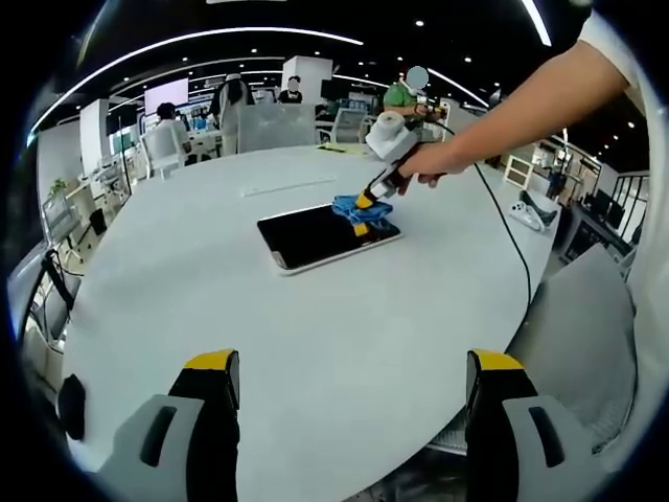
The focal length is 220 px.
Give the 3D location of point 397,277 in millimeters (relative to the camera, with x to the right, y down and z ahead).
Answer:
(74, 33, 320)

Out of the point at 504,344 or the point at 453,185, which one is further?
the point at 453,185

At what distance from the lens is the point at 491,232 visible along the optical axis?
48.0cm

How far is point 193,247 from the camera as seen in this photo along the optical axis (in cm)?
33.6

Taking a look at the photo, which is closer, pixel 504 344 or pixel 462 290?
pixel 504 344

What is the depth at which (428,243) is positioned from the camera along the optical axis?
405 mm

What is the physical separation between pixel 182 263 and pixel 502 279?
56.5 centimetres

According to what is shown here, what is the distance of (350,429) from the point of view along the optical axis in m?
0.152

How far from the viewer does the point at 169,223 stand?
0.396 m

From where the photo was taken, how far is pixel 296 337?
22.8 centimetres

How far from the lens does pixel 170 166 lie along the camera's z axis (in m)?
1.524

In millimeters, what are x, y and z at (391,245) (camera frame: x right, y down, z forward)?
(78, -18, 387)

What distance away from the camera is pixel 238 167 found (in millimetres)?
743

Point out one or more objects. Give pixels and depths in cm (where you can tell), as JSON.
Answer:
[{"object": "white counter", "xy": [314, 345], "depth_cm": 22.2}, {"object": "mirror", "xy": [320, 235]}, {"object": "blue cleaning cloth", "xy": [363, 211], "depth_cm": 43.8}]

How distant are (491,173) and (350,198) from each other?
1401mm

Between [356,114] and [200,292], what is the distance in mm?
3002

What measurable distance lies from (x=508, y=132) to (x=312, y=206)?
410mm

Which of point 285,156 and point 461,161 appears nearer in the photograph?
point 461,161
